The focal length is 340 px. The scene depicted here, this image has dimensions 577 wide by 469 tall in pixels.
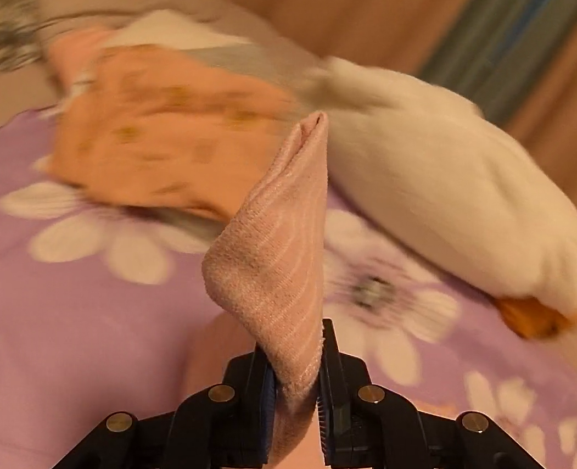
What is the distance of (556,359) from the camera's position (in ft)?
1.353

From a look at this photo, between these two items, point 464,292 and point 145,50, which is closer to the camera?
point 145,50

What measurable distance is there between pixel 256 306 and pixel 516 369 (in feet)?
1.674

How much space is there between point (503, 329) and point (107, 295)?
514mm

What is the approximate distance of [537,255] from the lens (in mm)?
363

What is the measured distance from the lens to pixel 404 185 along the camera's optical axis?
37.9cm

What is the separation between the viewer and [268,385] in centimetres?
8.3

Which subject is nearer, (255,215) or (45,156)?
(255,215)

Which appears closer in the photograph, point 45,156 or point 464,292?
point 45,156

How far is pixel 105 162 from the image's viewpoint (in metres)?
0.325

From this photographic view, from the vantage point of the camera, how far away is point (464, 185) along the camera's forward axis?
1.162 ft

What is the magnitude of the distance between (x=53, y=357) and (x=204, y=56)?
361 mm

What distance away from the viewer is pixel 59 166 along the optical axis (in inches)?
12.54

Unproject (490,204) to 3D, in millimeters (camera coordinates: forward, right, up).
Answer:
(353, 241, 37)

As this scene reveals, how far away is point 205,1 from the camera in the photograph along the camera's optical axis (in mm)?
814

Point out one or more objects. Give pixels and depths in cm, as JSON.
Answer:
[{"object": "cuff", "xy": [279, 251], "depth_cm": 8.1}]

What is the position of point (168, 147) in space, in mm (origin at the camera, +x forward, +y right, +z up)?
(343, -130, 94)

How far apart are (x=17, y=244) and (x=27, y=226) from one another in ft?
0.081
